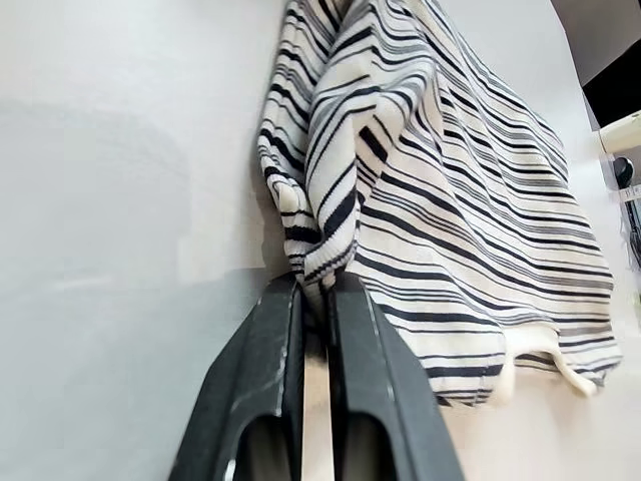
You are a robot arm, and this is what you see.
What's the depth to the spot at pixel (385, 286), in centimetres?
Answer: ~11.5 centimetres
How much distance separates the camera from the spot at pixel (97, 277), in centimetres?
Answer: ~7.4 centimetres
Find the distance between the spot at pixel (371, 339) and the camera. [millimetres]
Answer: ~65 millimetres
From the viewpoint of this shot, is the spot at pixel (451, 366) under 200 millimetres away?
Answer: yes
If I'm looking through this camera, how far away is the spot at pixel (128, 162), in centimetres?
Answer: ~8.3 centimetres
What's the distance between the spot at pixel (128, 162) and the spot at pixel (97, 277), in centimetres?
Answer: ~3.2 centimetres
